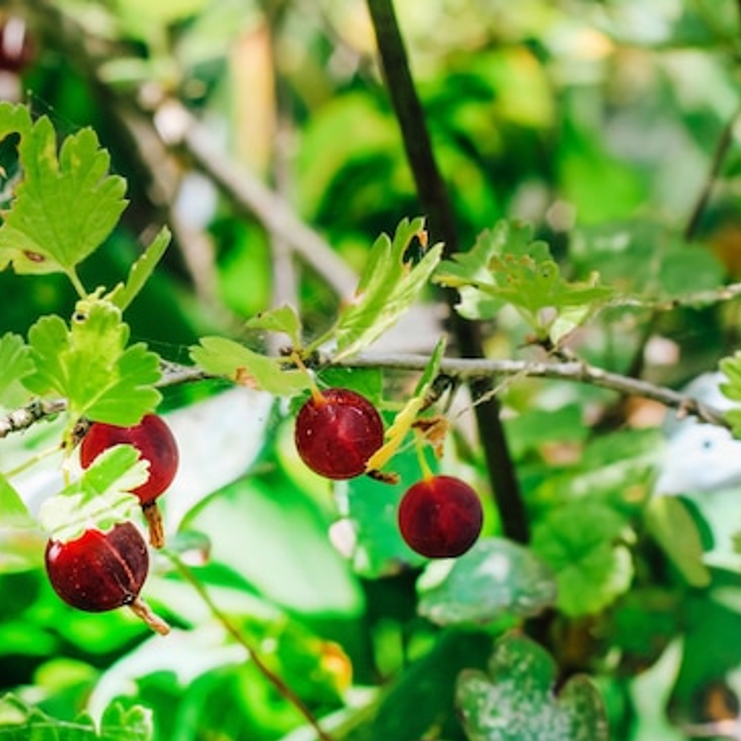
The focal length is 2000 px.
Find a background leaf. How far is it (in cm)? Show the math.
Pixel: (51, 196)
Opposite edges: (45, 117), (60, 269)
Size in pixels = √((60 − 45)² + (269 − 117)²) = 153 px
Actual size ≈ 2.2 cm
Distance from the camera = focal length × actual size ÷ size in pixels = 2000 × 2.2 ÷ 153 = 28.8 cm
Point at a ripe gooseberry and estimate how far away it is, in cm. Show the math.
Pixel: (149, 450)
Opposite edges: (117, 426), (163, 542)
Size in pixels = √((163 − 117)² + (542 − 426)²) = 125 px
Actual size ≈ 1.8 cm
Distance from the camera = focal length × actual size ÷ size in pixels = 2000 × 1.8 ÷ 125 = 28.8 cm
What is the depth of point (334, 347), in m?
0.297
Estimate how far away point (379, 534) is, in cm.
37.7
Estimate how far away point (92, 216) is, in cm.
29.3
